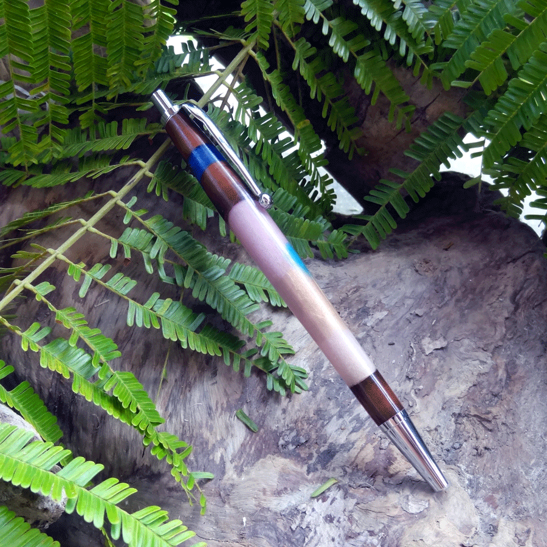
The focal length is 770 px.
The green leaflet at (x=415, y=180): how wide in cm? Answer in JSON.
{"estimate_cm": 1.3}
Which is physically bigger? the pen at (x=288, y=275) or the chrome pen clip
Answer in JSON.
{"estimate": "pen"}
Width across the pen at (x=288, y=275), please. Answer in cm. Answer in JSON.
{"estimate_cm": 1.0}
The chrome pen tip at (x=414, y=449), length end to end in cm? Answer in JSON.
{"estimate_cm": 2.4}
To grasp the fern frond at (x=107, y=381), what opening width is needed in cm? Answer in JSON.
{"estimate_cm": 1.4}
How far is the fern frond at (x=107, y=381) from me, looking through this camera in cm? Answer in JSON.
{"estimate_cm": 20.1}
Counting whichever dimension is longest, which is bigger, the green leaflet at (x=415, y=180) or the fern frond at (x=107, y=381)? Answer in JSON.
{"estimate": "fern frond"}
